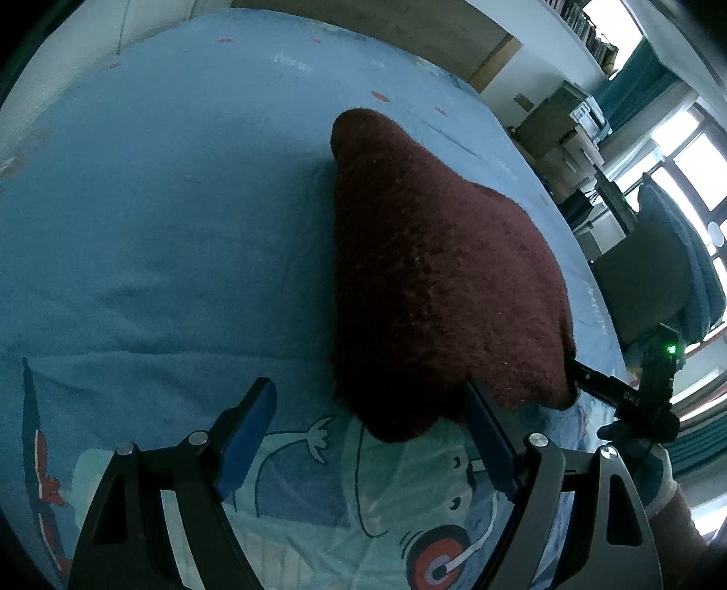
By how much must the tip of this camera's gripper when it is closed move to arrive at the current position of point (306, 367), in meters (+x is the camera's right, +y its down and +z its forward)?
(-0.034, 0.002, 0.025)

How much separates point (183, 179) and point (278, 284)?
12.1 centimetres

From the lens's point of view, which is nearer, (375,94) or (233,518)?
(233,518)

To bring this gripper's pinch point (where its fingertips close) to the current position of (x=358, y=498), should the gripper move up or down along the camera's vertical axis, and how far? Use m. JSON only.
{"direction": "down", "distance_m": 0.077}

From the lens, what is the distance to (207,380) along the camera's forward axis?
126mm

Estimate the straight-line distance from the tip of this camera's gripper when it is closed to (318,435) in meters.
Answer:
0.047

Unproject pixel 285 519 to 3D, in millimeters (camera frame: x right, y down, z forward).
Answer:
(-42, 113, 109)

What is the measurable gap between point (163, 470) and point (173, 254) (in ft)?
0.443

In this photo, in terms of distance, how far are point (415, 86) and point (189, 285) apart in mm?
804

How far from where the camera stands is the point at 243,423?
8.1cm

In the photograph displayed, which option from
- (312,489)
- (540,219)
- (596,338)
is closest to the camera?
(312,489)

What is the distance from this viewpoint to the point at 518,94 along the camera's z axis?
4.128 feet

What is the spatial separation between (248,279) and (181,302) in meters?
0.045

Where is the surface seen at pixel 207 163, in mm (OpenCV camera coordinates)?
(-132, -117, 184)

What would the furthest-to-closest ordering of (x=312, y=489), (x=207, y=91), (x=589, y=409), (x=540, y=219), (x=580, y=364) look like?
1. (x=540, y=219)
2. (x=589, y=409)
3. (x=207, y=91)
4. (x=580, y=364)
5. (x=312, y=489)

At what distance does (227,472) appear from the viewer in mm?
64

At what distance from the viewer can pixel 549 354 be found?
0.517 feet

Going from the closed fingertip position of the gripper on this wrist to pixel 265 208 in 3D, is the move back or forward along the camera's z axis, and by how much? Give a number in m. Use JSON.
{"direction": "forward", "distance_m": 0.061}

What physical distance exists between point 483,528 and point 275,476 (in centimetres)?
16.9

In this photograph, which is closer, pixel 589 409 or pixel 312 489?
pixel 312 489

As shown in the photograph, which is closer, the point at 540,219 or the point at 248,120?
the point at 248,120

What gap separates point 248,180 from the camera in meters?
0.196

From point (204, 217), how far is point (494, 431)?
0.205 meters

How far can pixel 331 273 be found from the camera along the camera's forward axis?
193 mm

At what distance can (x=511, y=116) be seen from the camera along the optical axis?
56.59 inches

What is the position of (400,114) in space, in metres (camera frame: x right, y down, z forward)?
(0.062, -0.346, 0.422)

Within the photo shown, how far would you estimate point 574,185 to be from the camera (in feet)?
4.674
